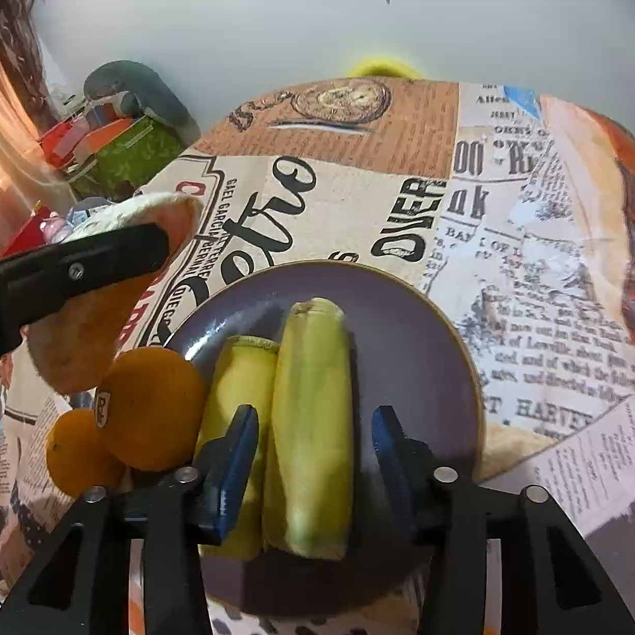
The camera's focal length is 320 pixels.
Prompt: The gripper is over the orange near <149, 399> and must go to the yellow fruit near <309, 469>. Which way across the image should it move, left or right?
Response: right

Prompt: Suppose the orange near <149, 399> gets bumped rightward in the photo. Does that move it toward the centre?
Response: yes

